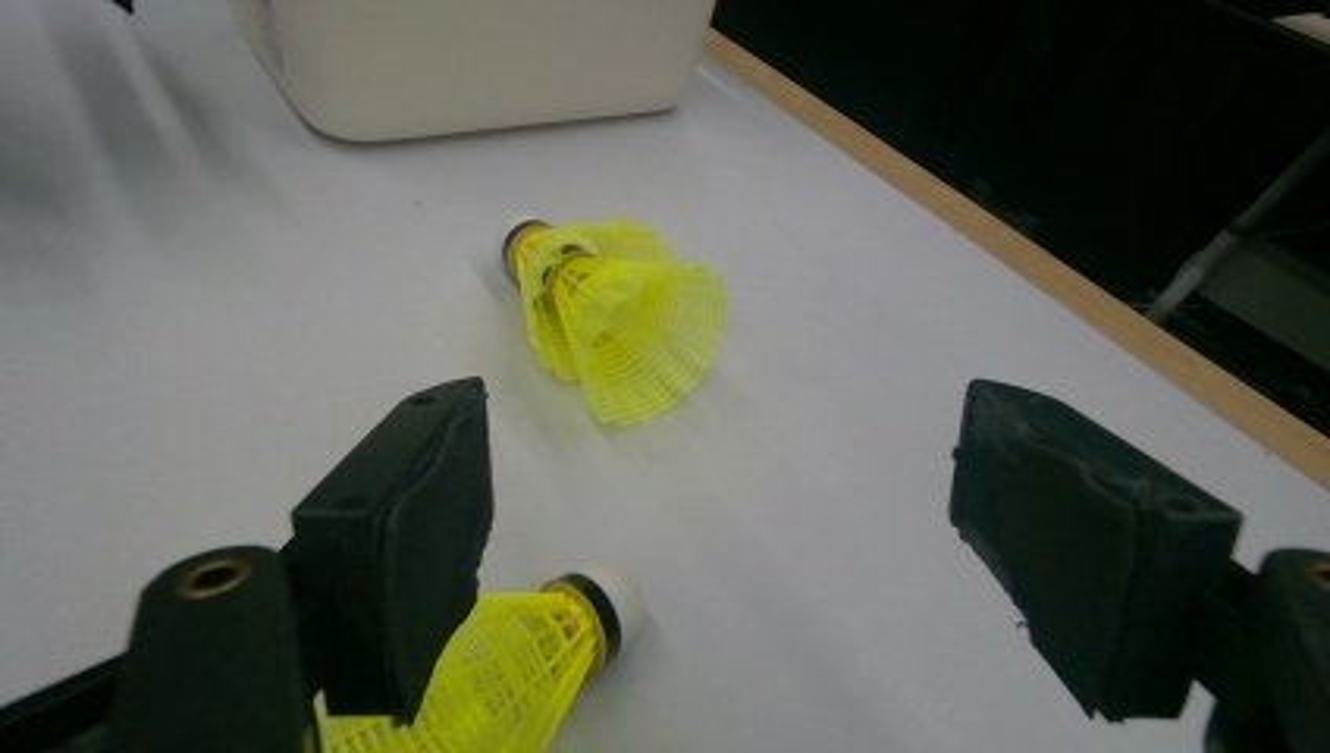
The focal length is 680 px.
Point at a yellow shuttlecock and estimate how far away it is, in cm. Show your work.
Pixel: (654, 299)
Opposite edges: (532, 221), (696, 385)
Span in the image = √((696 − 532)² + (385 − 221)²) = 232 px
Real span ≈ 9.6 cm
Depth = focal length × real span / span in the image = 680 × 9.6 / 232 = 28.1 cm
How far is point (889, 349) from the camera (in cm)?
32.5
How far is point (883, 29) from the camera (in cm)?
136.0
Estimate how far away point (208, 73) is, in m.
0.350
